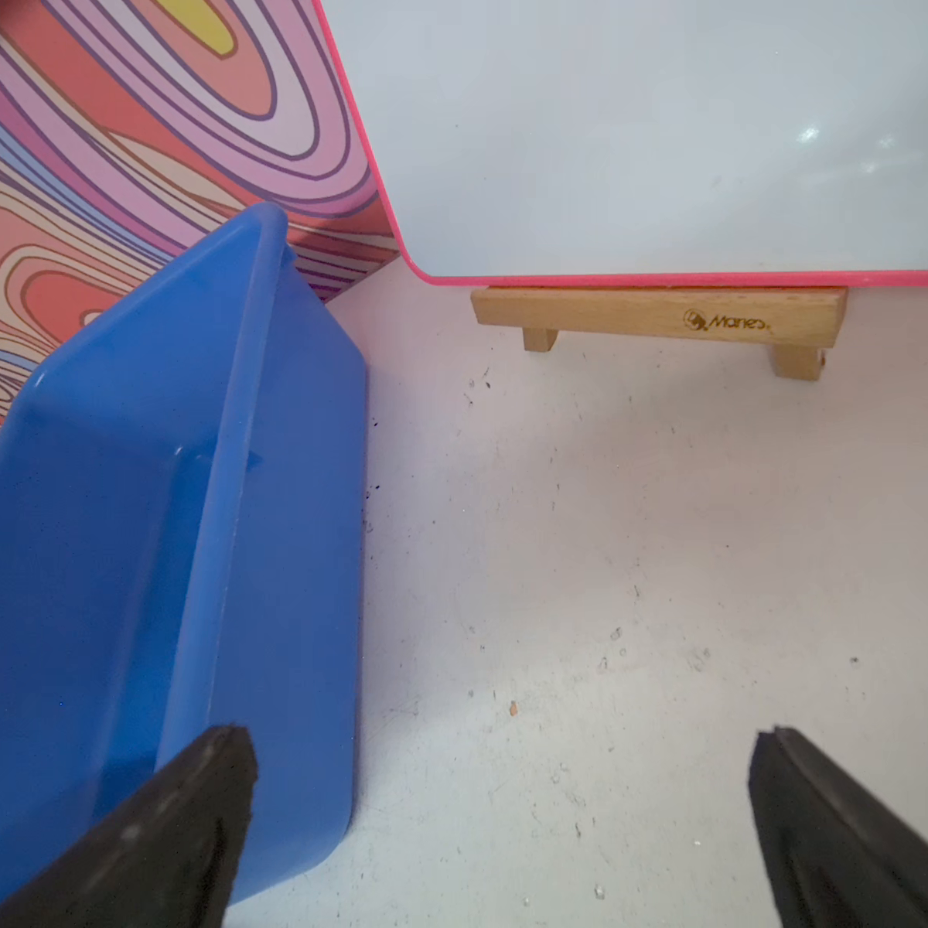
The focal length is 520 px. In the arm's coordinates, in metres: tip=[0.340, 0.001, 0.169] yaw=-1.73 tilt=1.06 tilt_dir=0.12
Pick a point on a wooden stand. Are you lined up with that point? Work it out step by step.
Wooden stand: pixel (791, 320)
Spot straight below the gripper: (683, 780)
Error right in the picture: about 0.081 m
Error up in the picture: about 0.157 m
Picture right, in the arm's axes = (cos(yaw), sin(yaw)) = (cos(-1.73), sin(-1.73)) = (-0.159, -0.987)
Picture up, in the arm's axes = (-sin(yaw), cos(yaw)) = (0.987, -0.159)
Move = error right * picture right + error up * picture up = 0.081 * (-0.159, -0.987) + 0.157 * (0.987, -0.159) = (0.142, -0.105) m
Goal = tip + move = (0.340, 0.001) + (0.142, -0.105) = (0.482, -0.104) m
Distance to move = sqrt(0.142^2 + (-0.105)^2) = 0.177 m
Lined up (within 0.02 m)? 0.177 >= 0.02, so no
